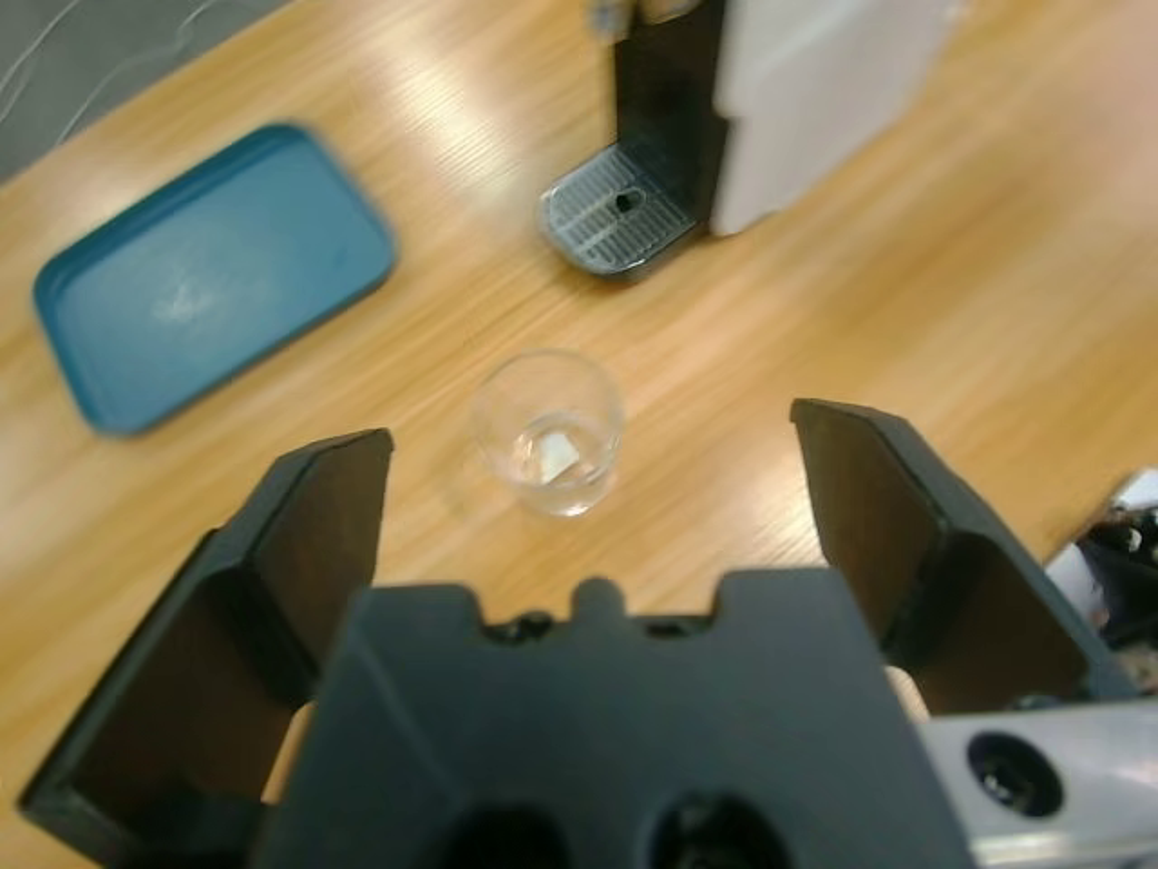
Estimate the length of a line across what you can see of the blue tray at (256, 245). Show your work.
True size ≈ 23.5 cm
Edge pixels: (60, 366), (351, 186)
Apparent size = √((351 − 60)² + (366 − 186)²) = 342 px
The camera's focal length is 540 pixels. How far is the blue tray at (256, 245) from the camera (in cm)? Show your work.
Distance from the camera = focal length × true size / apparent size = 540 × 23.5 / 342 = 37.1 cm
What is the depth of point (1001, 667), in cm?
7.0
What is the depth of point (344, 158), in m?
0.40
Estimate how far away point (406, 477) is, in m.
0.34
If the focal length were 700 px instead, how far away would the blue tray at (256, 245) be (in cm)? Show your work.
Distance from the camera = focal length × true size / apparent size = 700 × 23.5 / 342 = 48.1 cm
